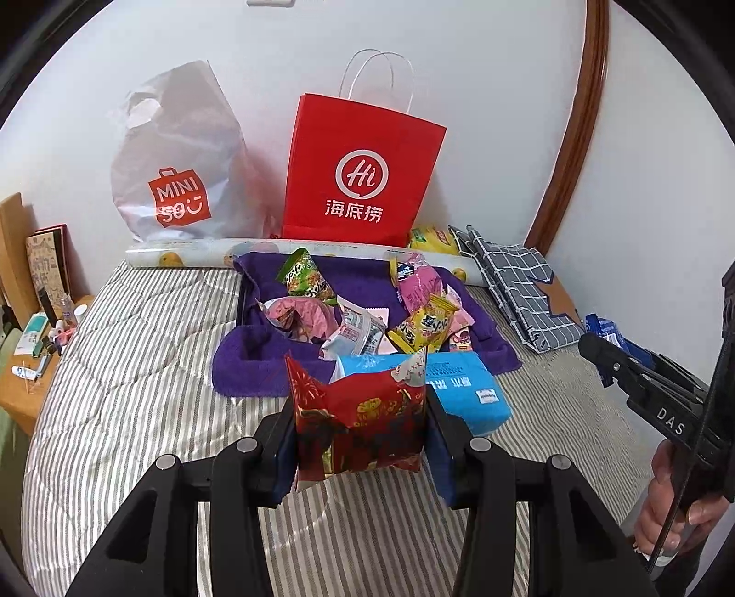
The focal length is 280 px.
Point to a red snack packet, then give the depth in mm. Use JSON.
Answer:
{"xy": [363, 423], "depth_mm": 81}

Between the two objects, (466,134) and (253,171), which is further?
(466,134)

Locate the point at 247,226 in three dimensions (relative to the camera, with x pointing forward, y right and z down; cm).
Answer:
(40.0, -18.0, -14.6)

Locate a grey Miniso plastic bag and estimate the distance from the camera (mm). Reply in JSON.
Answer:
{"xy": [179, 161], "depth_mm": 272}

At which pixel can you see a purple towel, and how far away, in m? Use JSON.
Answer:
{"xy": [257, 363], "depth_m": 0.233}

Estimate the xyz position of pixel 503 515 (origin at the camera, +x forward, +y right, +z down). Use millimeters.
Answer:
(48, 33, 45)

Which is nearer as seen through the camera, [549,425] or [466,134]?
[549,425]

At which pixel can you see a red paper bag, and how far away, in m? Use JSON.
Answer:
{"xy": [363, 175], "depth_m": 0.402}

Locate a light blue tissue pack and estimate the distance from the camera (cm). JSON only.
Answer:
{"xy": [469, 395], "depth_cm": 23.2}

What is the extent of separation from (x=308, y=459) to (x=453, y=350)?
0.982 ft

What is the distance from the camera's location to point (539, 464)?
0.067 metres

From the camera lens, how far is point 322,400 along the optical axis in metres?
0.082

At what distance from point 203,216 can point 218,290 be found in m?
0.114

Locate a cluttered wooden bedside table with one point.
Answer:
[29,362]

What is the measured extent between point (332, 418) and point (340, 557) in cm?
16.6

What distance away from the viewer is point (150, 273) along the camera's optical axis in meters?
0.337

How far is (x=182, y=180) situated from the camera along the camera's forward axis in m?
0.298

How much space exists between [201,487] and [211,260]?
374 mm

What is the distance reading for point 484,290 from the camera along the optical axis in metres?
0.540

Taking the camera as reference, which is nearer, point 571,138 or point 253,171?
point 253,171

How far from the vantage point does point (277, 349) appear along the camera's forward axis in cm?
29.2

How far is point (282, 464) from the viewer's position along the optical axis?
72 millimetres

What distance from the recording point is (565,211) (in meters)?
0.598
